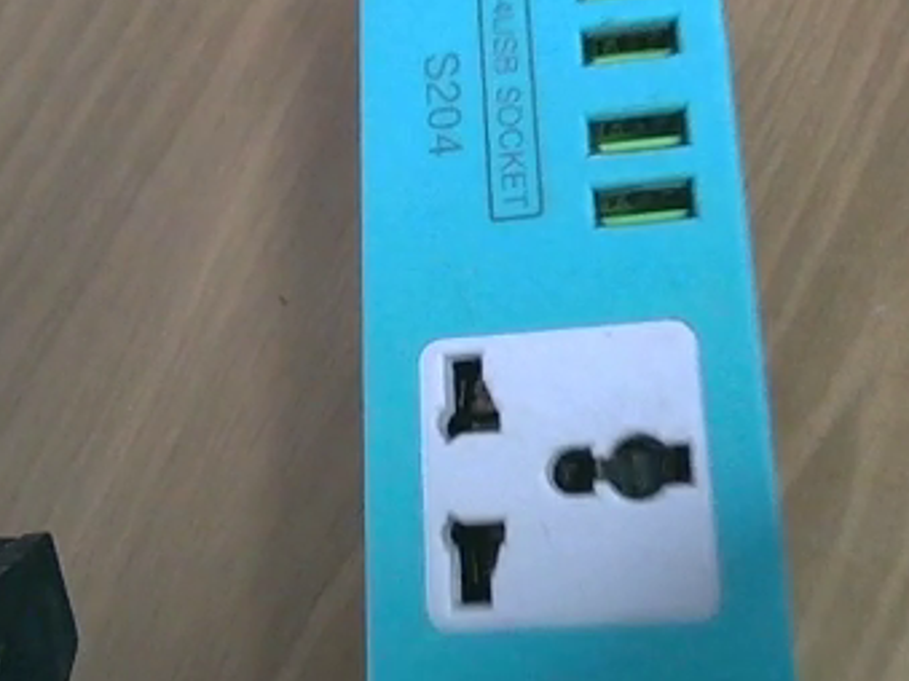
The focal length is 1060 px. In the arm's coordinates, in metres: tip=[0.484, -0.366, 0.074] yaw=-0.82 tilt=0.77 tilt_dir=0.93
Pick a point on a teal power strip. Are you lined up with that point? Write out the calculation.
Teal power strip: at (575, 497)
Going straight down, the gripper lands at: (579, 589)
Offset right in the image ~ 0.000 m
Offset up in the image ~ 0.010 m
Image right, in the arm's axes = (cos(yaw), sin(yaw)) = (cos(-0.82), sin(-0.82)) = (0.682, -0.731)
Image up, in the arm's axes = (-sin(yaw), cos(yaw)) = (0.731, 0.682)
Move = offset right * image right + offset up * image up = 0.000 * (0.682, -0.731) + 0.010 * (0.731, 0.682) = (0.007, 0.007) m
New position = tip + move = (0.484, -0.366) + (0.007, 0.007) = (0.491, -0.359) m
Distance to move = sqrt(0.007**2 + 0.007**2) = 0.010 m
Lined up (within 0.02 m)? 0.010 < 0.02, so yes
